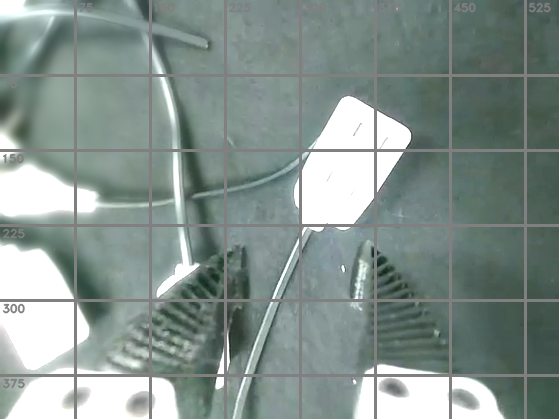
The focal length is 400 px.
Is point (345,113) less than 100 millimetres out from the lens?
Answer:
nope
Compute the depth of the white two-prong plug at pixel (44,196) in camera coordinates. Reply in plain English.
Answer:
About 190 millimetres.
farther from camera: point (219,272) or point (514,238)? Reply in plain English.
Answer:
That would be point (514,238).
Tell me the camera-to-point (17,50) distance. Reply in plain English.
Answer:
The depth is 186 millimetres.
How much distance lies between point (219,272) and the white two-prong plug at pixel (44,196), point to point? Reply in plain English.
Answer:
That's roughly 123 millimetres.
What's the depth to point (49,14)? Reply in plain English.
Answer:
I'd say 180 millimetres.
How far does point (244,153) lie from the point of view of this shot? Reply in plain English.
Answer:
I'd estimate 182 millimetres.
